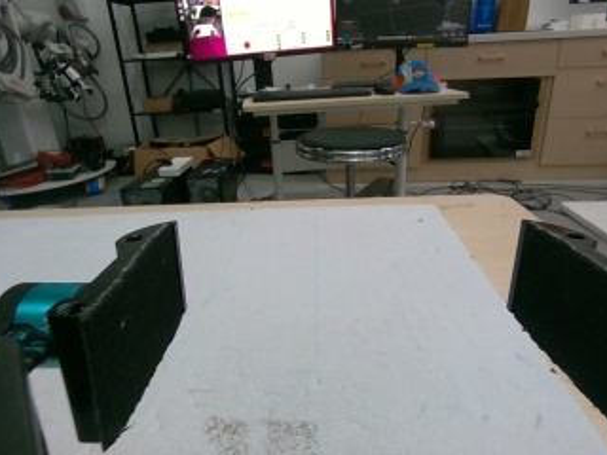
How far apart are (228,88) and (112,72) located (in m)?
0.911

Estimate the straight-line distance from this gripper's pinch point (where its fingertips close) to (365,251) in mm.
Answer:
227

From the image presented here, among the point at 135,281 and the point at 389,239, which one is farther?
the point at 389,239

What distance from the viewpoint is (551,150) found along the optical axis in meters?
2.514

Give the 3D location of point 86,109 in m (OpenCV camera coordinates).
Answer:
(-1.699, -0.928, 3.204)

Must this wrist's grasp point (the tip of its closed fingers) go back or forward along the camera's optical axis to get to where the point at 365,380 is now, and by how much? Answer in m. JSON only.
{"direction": "forward", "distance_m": 0.091}

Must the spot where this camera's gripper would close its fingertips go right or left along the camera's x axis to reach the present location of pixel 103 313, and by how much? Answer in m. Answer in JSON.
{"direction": "left", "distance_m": 0.041}

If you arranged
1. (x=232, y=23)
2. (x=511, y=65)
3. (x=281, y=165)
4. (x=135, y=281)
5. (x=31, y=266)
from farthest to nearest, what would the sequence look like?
(x=511, y=65), (x=281, y=165), (x=232, y=23), (x=31, y=266), (x=135, y=281)

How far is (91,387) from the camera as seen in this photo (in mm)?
65

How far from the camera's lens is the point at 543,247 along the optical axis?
9.2 centimetres

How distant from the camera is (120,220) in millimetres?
432

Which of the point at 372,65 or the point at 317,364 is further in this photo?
the point at 372,65

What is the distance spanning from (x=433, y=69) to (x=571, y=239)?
2634 mm

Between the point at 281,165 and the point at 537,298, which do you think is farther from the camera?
the point at 281,165

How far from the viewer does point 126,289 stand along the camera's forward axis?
0.074 m

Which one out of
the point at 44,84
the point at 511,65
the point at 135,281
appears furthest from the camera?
the point at 44,84

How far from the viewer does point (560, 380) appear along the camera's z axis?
19.6 cm

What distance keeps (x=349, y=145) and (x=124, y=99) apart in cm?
274.6

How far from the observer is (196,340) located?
0.790 ft

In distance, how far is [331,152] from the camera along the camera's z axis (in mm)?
1127

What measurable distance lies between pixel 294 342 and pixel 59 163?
9.803 feet

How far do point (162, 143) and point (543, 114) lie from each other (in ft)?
8.095

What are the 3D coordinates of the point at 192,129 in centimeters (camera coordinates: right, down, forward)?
(-88.3, -77.8, 327.8)

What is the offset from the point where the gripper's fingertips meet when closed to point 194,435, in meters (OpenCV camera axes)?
(-0.056, 0.084, 0.066)

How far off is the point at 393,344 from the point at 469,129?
8.754ft

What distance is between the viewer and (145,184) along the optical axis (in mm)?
1634

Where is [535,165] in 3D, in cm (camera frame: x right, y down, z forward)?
(145.5, -38.6, 257.1)
